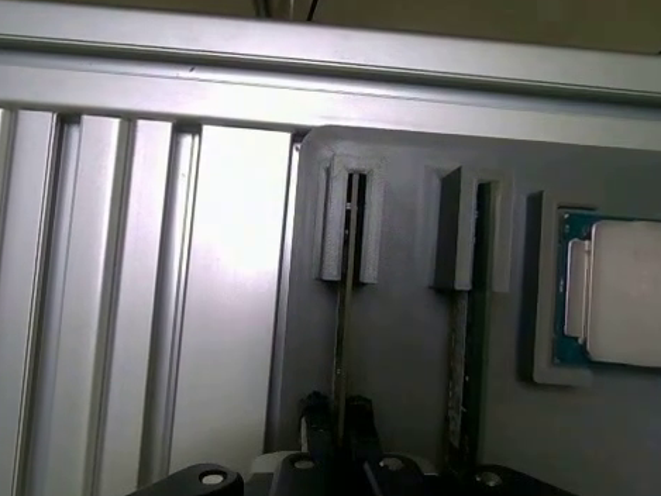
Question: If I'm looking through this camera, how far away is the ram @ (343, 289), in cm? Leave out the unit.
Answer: 16.3

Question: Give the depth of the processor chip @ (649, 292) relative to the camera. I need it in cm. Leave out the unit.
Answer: 16.8

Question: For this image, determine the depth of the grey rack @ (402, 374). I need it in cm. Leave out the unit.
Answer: 17.4

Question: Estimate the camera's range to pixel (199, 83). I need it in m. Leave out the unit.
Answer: 0.181

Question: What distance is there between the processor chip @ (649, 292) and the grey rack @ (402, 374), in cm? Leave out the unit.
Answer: 7.5

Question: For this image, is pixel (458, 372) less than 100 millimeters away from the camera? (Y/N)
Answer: N

